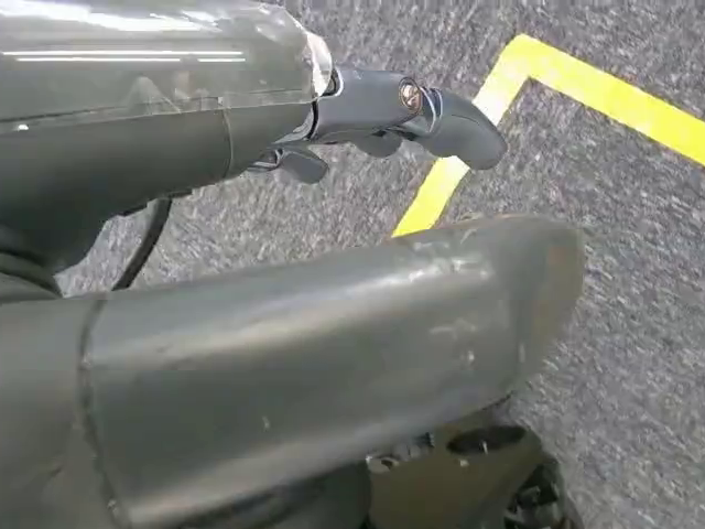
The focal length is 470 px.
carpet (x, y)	(685, 332)
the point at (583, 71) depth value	321 mm.
